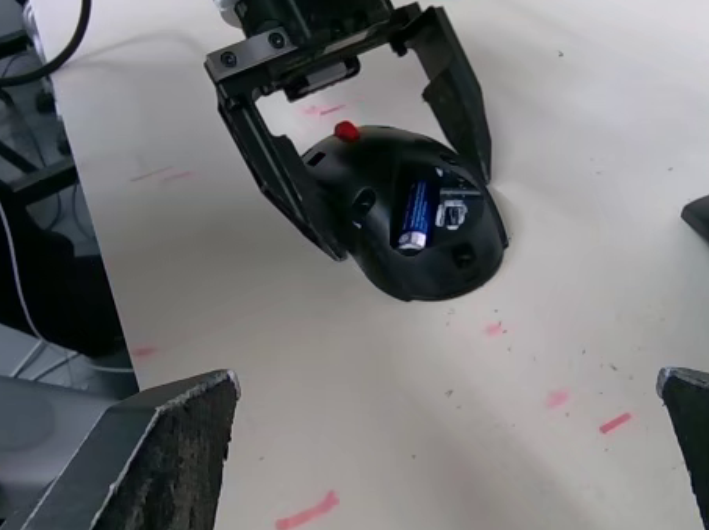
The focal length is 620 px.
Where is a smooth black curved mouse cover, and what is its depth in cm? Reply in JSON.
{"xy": [418, 221], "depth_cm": 23.1}
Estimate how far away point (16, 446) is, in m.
0.37
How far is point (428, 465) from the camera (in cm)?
19.3
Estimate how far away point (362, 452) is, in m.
0.20
